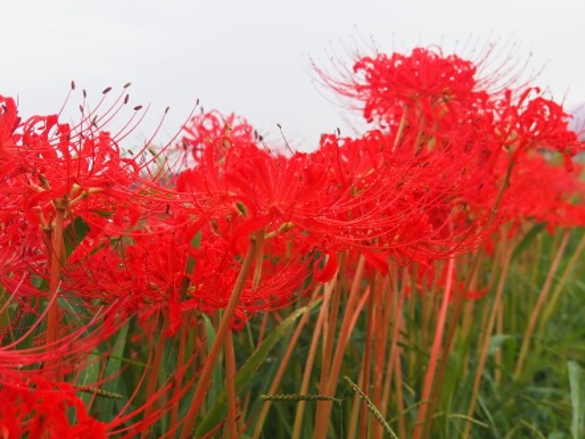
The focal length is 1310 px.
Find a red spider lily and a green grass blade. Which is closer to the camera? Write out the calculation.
Red spider lily: at (411, 88), depth ≈ 149.5 cm
Green grass blade: at (250, 370), depth ≈ 120.8 cm
Comparison: 120.8 < 149.5
Answer: green grass blade
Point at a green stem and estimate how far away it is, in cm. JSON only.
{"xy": [215, 349], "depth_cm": 107.7}
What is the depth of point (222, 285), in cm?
121.6
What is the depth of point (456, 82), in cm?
150.3
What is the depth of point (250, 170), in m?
1.07
